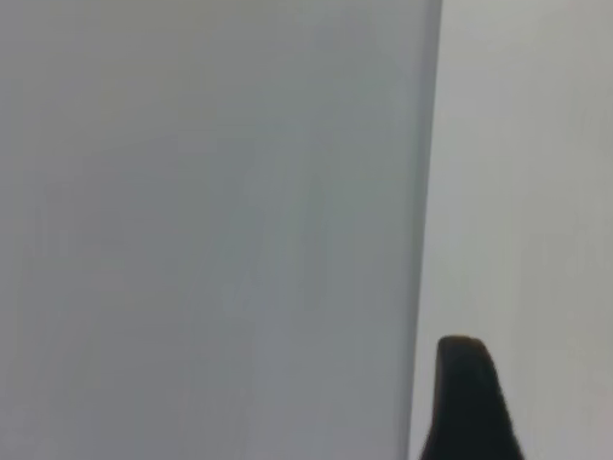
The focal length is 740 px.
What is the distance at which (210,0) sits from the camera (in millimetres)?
483

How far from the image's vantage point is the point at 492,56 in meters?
0.532

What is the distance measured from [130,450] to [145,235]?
13.8 centimetres

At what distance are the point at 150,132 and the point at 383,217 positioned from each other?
0.190 metres

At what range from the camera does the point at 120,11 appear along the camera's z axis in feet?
1.493

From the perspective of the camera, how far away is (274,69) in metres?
0.510

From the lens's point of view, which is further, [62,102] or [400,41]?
[400,41]

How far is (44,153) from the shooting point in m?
0.440

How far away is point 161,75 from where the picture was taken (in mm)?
470

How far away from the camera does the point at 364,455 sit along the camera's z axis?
0.577m

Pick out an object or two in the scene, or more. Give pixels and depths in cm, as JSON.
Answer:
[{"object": "table", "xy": [553, 167], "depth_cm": 50.5}]

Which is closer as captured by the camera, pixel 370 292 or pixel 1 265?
pixel 1 265

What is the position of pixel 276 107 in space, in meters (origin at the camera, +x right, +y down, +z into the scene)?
(-0.020, -0.085, 0.512)

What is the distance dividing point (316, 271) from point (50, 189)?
0.192 m

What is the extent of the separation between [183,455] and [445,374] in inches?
16.60

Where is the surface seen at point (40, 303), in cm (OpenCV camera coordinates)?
(-15.5, 4.3, 44.7)

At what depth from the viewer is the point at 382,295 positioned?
572 millimetres

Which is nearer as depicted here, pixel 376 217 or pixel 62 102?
pixel 62 102
